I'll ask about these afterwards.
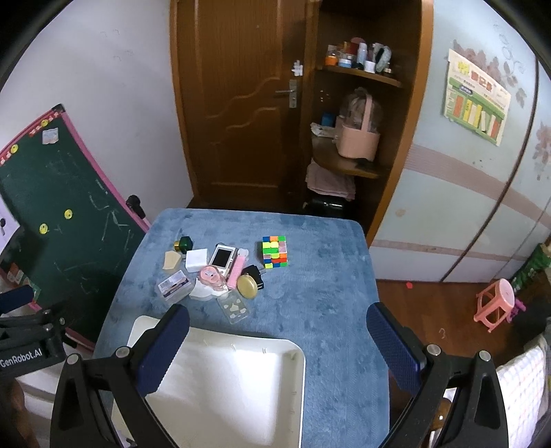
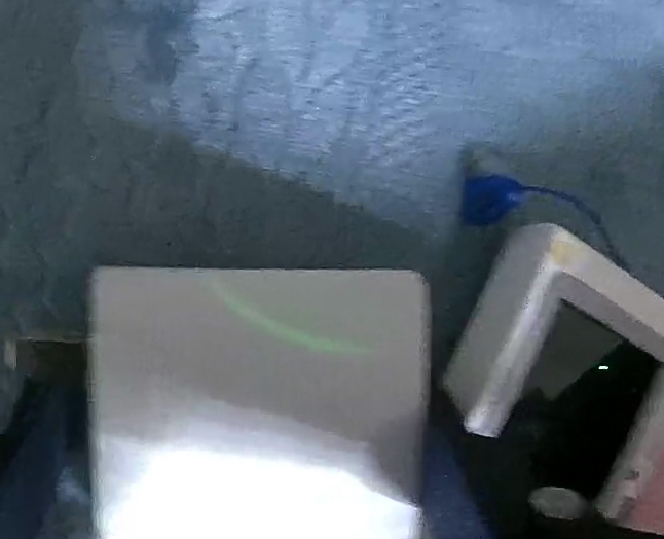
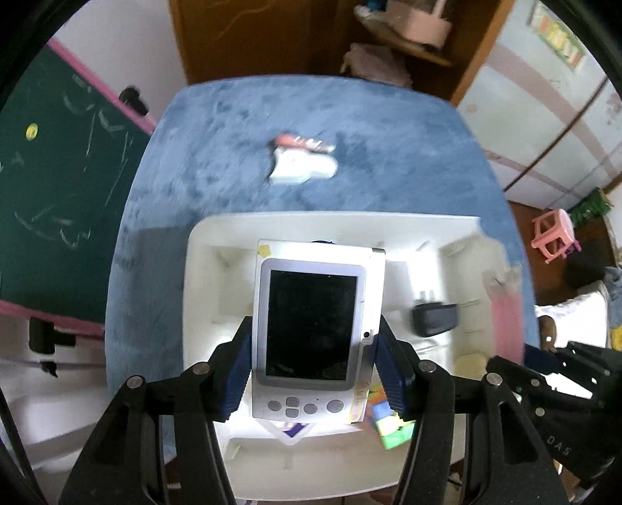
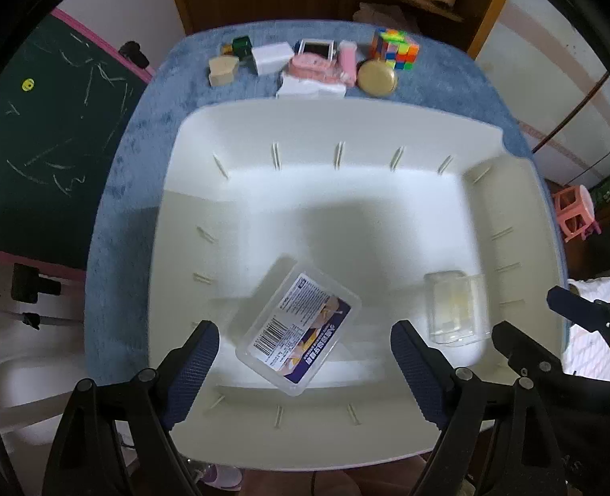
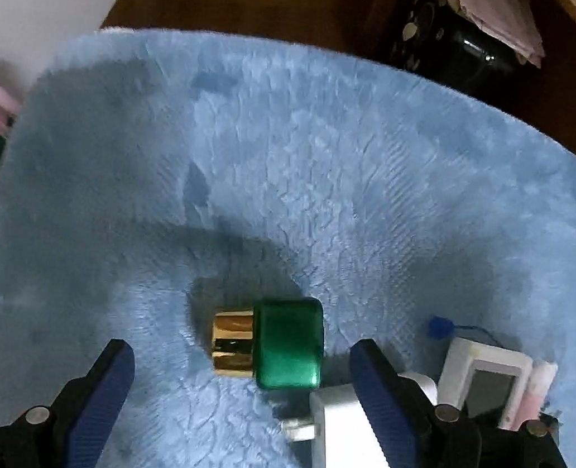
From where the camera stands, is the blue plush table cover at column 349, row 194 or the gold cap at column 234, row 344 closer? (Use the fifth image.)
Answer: the gold cap
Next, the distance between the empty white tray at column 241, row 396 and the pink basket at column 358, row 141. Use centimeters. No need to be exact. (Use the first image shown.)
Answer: around 95 cm
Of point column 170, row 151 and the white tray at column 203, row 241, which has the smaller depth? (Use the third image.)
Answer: the white tray at column 203, row 241
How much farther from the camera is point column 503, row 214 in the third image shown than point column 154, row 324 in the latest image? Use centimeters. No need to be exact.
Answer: 18 cm
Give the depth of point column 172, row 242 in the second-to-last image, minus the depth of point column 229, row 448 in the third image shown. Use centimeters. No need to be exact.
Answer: -3 cm
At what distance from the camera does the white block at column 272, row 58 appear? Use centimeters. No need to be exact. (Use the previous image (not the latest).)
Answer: around 26 cm
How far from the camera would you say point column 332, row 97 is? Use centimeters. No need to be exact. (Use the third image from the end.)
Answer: around 38 cm
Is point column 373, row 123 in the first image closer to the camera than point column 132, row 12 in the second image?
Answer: nope
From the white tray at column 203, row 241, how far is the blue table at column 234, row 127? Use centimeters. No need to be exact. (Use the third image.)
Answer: around 25 cm
